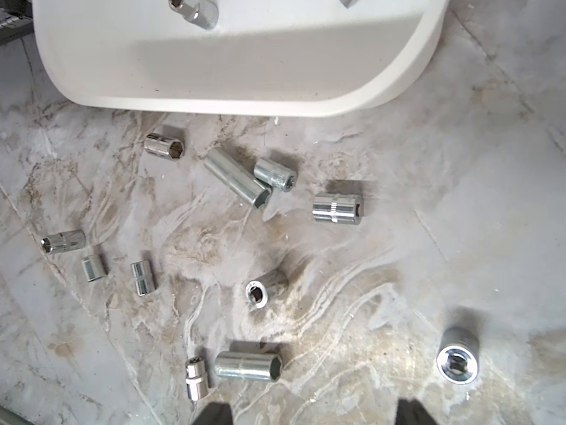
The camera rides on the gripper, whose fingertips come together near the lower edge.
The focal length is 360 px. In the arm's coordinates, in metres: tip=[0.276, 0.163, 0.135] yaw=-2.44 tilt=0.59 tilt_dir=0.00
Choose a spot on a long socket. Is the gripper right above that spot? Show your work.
Long socket: pixel (224, 167)
Spot straight below the gripper: (417, 292)
Gap right in the picture ≈ -0.121 m
Gap up in the picture ≈ 0.064 m
Picture right, in the arm's axes = (cos(yaw), sin(yaw)) = (cos(-2.44), sin(-2.44)) = (-0.764, -0.645)
Picture up, in the arm's axes = (-sin(yaw), cos(yaw)) = (0.645, -0.764)
Move = gap right * picture right + gap up * picture up = -0.121 * (-0.764, -0.645) + 0.064 * (0.645, -0.764) = (0.134, 0.029) m
Target = tip + move = (0.276, 0.163) + (0.134, 0.029) = (0.410, 0.192) m
Length of the move = sqrt(0.134^2 + 0.029^2) = 0.137 m
Lined up (within 0.02 m)? 0.137 >= 0.02, so no
